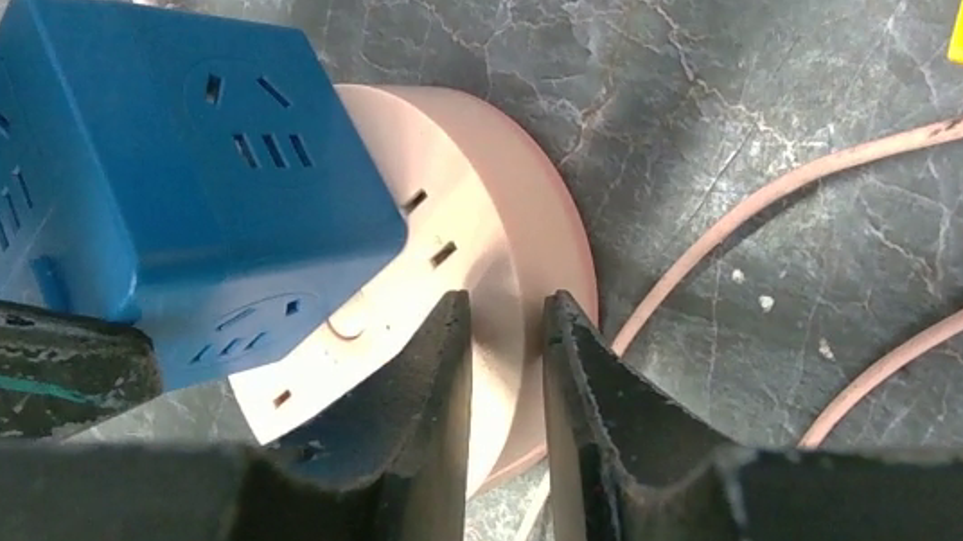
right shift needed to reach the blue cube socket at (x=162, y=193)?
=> No.
